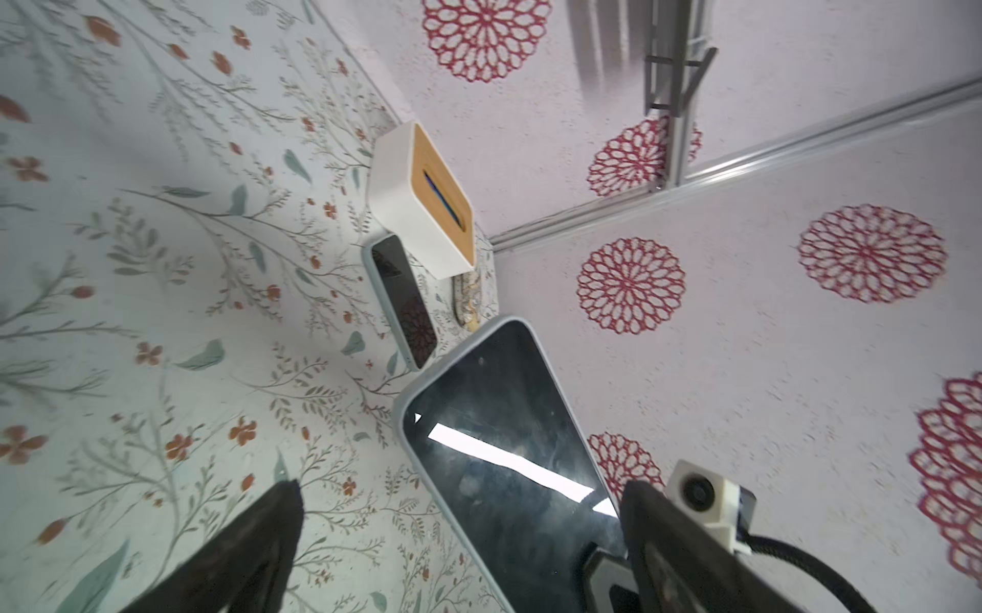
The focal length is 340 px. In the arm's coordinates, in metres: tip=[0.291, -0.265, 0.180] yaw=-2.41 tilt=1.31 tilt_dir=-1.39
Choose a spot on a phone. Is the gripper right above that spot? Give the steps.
Phone: at (489, 430)
Spot straight below the gripper: (140, 500)
Offset right in the image: about 0.040 m
Offset up in the image: about 0.023 m
Image right, in the arm's axes = (cos(yaw), sin(yaw)) = (cos(-2.41), sin(-2.41)) = (-0.744, -0.668)
Image up, in the arm's axes = (-sin(yaw), cos(yaw)) = (0.668, -0.744)
Move = offset right * image right + offset up * image up = 0.040 * (-0.744, -0.668) + 0.023 * (0.668, -0.744) = (-0.014, -0.044) m
New position = tip + move = (0.291, -0.265) + (-0.014, -0.044) = (0.277, -0.309) m
Distance to move = sqrt((-0.014)^2 + (-0.044)^2) = 0.046 m
Lined up (within 0.02 m)? 0.046 >= 0.02, so no
